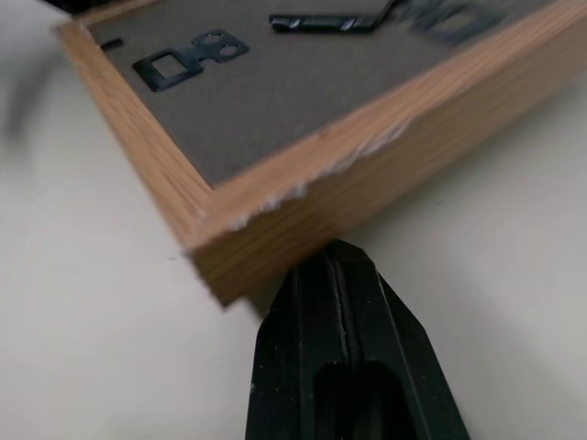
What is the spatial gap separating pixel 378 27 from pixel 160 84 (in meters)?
0.07

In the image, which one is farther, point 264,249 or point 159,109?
point 159,109

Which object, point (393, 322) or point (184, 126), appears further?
point (184, 126)

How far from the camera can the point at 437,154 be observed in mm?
87

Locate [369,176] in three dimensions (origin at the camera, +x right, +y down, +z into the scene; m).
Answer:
(0.016, -0.009, 0.074)

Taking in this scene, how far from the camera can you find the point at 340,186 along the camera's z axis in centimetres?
7.0

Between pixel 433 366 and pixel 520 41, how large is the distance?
0.260ft

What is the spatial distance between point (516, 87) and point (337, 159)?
5.9 cm

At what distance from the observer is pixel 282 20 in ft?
0.43

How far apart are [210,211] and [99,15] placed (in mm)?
137

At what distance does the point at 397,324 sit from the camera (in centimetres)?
6.6

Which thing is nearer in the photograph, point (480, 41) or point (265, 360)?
point (265, 360)

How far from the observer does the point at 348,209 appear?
0.08 m

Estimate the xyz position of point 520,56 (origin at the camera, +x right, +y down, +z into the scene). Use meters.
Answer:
(0.054, -0.038, 0.083)

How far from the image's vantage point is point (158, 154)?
83 mm

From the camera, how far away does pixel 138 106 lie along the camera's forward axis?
0.309ft

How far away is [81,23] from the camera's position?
144 mm

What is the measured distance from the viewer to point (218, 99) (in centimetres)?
10.7

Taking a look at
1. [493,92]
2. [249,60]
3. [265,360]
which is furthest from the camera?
[249,60]

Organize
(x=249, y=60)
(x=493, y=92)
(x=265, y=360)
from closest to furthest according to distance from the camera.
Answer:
(x=265, y=360)
(x=493, y=92)
(x=249, y=60)

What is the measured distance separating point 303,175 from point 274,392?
1.44 inches

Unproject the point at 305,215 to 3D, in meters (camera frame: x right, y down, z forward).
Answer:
(0.003, -0.001, 0.069)

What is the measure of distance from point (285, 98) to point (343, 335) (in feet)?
0.22
